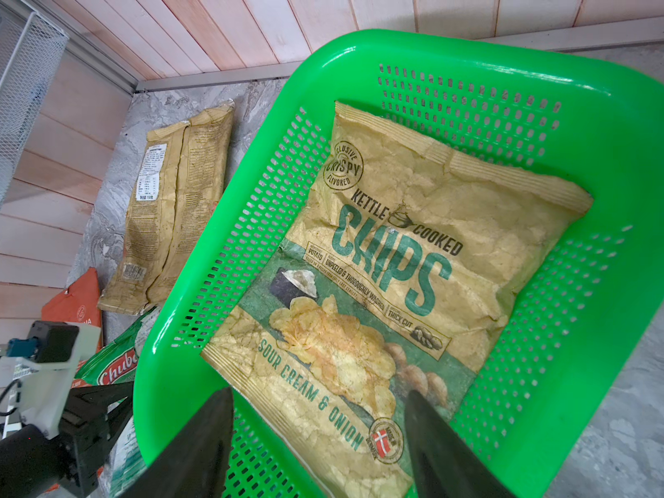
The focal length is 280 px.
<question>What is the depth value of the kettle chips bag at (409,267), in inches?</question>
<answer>9.2 in</answer>
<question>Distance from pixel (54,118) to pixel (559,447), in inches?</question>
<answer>30.7 in</answer>
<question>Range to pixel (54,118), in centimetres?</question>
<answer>49.2 cm</answer>
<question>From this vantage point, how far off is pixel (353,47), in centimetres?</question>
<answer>22.3 cm</answer>
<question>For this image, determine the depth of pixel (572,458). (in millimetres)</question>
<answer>198 mm</answer>
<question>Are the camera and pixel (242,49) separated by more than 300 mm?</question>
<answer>Yes</answer>
